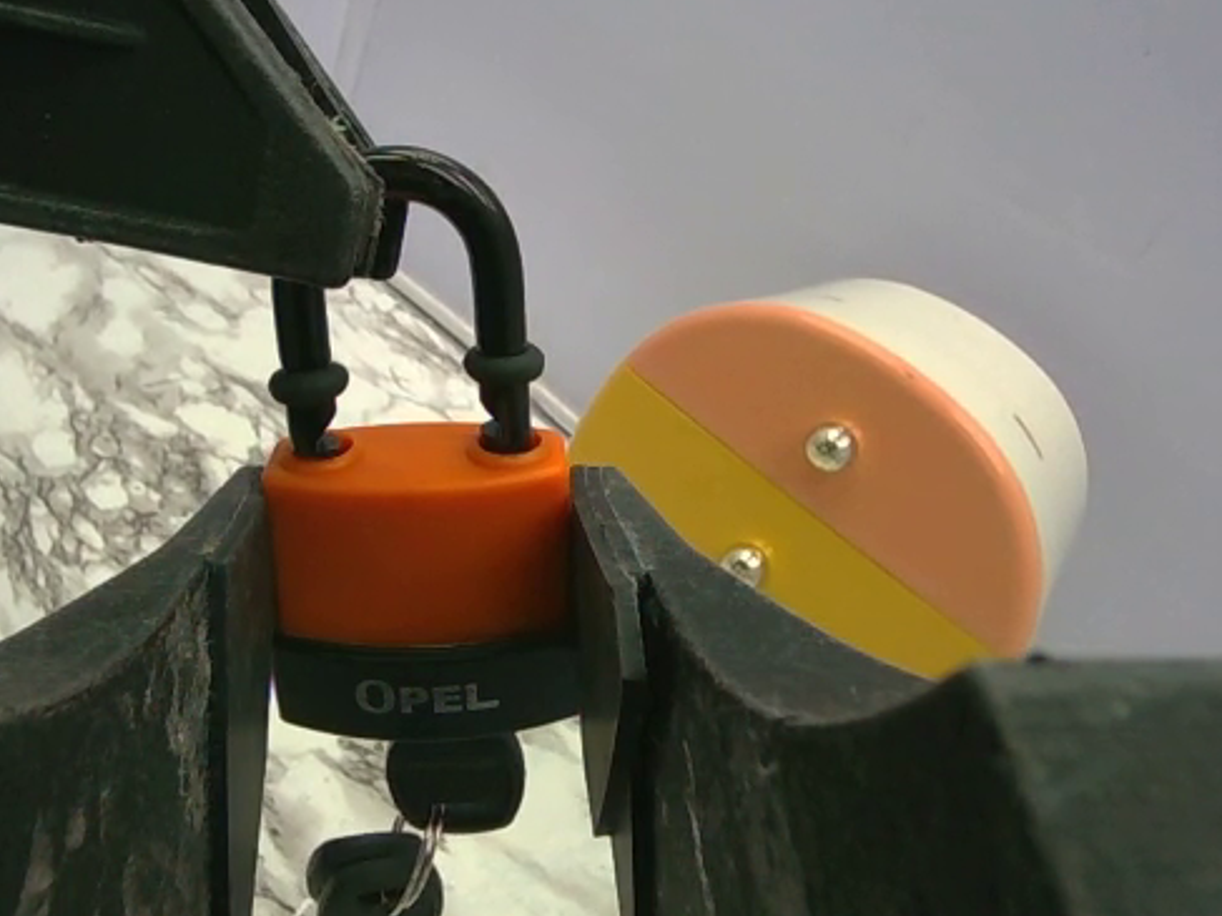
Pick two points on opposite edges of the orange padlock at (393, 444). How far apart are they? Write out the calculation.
True span ≈ 4.0 cm
Edge pixels: (277, 450), (563, 437)
Apparent span = √((563 − 277)² + (450 − 437)²) = 286 px
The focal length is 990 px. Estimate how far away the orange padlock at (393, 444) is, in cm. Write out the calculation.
Depth = focal length × true span ÷ apparent span = 990 × 4.0 ÷ 286 = 13.8 cm
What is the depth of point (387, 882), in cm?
15.2
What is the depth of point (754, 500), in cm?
46.4
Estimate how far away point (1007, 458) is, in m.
0.407
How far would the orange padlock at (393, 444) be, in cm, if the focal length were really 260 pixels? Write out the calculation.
Depth = focal length × true span ÷ apparent span = 260 × 4.0 ÷ 286 = 3.6 cm
